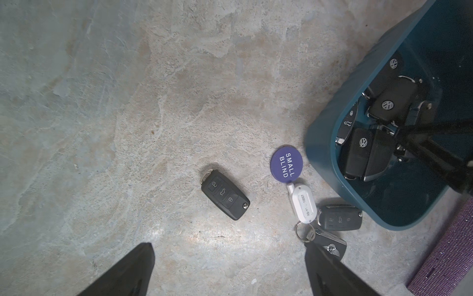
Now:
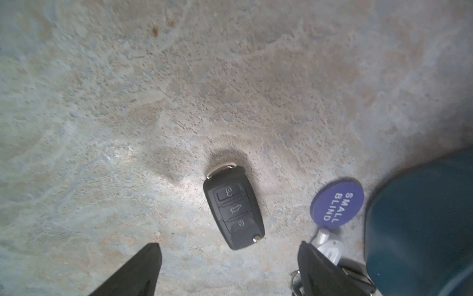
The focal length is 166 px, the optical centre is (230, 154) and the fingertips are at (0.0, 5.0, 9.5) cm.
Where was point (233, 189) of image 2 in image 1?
[216, 181]
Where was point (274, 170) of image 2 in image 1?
[236, 163]
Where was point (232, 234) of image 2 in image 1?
[229, 209]
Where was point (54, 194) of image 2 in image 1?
[130, 234]
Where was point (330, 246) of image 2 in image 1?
[298, 191]
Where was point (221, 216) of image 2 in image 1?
[217, 200]
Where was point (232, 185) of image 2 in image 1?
[214, 179]
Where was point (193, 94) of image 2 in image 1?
[177, 148]
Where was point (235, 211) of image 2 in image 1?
[223, 193]
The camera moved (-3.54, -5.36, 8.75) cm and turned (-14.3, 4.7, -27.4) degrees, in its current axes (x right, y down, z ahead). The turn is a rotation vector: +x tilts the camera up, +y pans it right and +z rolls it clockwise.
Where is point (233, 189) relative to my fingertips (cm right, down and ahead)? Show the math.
Same point in image 1: (216, 181)
Lens distortion: small
With the camera's turn undone = (216, 181) rotated by (14.3, -4.7, 27.4) degrees = (201, 128)
Parallax in y = 128 − 189 = -61 px
Pixels from centre = 128 − 154 = -26 px
Depth = (focal length × move down − pixels from centre × move ahead) / parallax = (166 × (-5.36) − (-26) × 8.75) / (-61) = (-889.76 − (-227.5)) / (-61) = -662.26 / (-61) = 10.9 cm
Right of the camera ≈ 0.2 cm
Down from the camera ≈ 2.1 cm
From the fingertips = (right, down, depth) − fingertips = (0.2, 2.1, 10.9) − (0.0, 5.0, 9.5) = (0.2, -2.9, 1.4) cm
Between the fingers? no
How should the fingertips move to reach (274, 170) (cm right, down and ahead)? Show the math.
Same point in image 1: (236, 163)
Lens distortion: small
With the camera's turn undone = (236, 163) rotated by (14.3, -4.7, 27.4) degrees = (228, 121)
Parallax in y = 121 − 170 = -49 px
Pixels from centre = 121 − 154 = -33 px
Depth = (focal length × move down − pixels from centre × move ahead) / parallax = (166 × (-5.36) − (-33) × 8.75) / (-49) = (-889.76 − (-288.75)) / (-49) = -601.01 / (-49) = 12.3 cm
Right of the camera = (x − centre x) × depth / focal length = (274 − 230) × 12.3 / 166 = 3.3 cm
Down from the camera = (y − centre y) × depth / focal length = (170 − 154) × 12.3 / 166 = 1.2 cm
From the fingertips = (right, down, depth) − fingertips = (3.3, 1.2, 12.3) − (0.0, 5.0, 9.5) = (3.3, -3.8, 2.8) cm
Between the fingers? no
